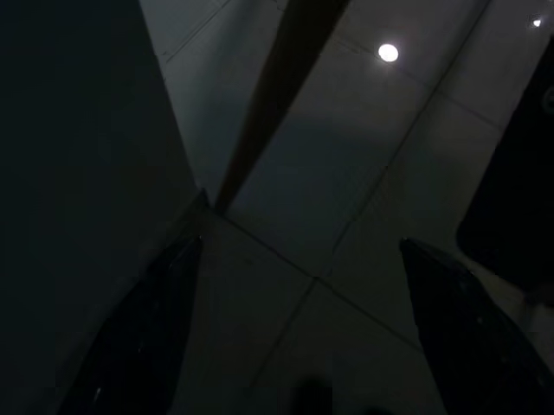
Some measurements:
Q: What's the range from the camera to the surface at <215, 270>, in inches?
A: 27.1 in
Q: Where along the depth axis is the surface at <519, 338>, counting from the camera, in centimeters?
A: 7.0 cm
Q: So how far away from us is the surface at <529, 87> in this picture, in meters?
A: 0.907 m
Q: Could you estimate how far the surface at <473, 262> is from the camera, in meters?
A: 0.744 m
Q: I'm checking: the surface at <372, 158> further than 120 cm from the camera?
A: No
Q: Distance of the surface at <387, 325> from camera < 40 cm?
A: No
